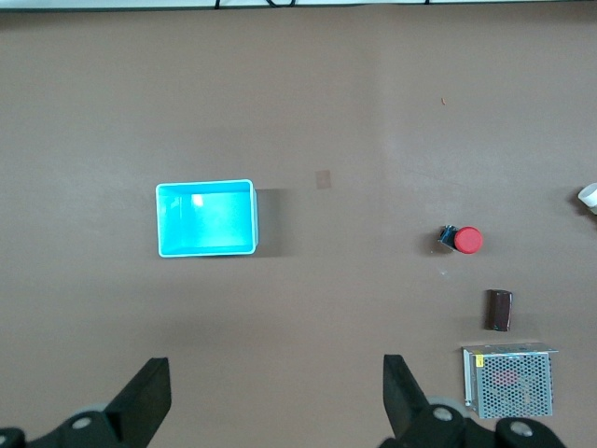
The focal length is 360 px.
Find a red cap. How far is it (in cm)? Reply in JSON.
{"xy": [469, 238], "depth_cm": 50.2}
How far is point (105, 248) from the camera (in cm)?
60.4
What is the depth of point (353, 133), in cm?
58.2
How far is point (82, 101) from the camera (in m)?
0.601
